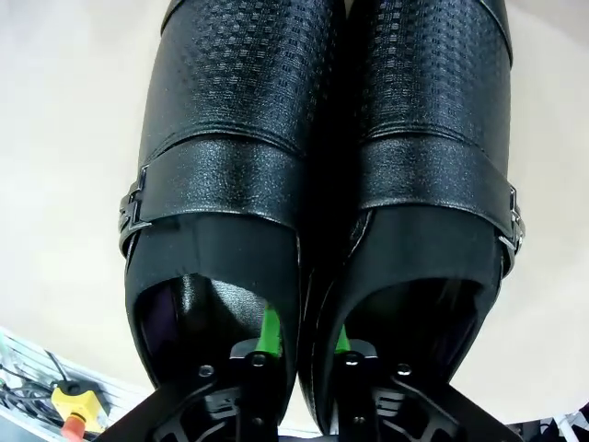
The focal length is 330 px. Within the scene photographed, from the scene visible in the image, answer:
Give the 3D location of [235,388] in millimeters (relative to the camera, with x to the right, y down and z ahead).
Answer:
(-17, 45, 85)

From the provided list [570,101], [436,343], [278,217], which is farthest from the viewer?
[570,101]

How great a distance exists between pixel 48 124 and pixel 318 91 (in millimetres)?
176

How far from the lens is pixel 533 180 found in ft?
0.53

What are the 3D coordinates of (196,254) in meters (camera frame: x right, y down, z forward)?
(-0.026, 0.007, 0.083)

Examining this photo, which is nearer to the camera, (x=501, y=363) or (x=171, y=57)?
(x=171, y=57)

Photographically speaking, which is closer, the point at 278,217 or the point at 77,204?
the point at 278,217

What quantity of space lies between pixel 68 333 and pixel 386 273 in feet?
0.87

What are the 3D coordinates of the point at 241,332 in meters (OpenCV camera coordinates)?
(-0.022, 0.042, 0.127)

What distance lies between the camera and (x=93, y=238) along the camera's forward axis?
188 millimetres

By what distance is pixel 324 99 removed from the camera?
10.3 centimetres

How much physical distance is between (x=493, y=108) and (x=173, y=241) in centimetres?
11.9

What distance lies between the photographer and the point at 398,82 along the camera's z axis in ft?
0.31

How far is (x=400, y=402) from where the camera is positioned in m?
0.08

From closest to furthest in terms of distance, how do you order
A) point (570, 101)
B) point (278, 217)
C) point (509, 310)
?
point (278, 217) → point (570, 101) → point (509, 310)

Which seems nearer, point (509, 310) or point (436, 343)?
point (436, 343)

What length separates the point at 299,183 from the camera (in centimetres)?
9.3

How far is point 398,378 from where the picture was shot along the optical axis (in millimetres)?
88

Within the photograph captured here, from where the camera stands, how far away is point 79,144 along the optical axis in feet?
0.54

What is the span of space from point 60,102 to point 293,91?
0.16m

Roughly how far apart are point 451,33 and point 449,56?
0.036ft

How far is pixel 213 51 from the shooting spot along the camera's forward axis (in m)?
0.10

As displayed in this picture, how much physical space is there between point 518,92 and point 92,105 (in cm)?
24.2
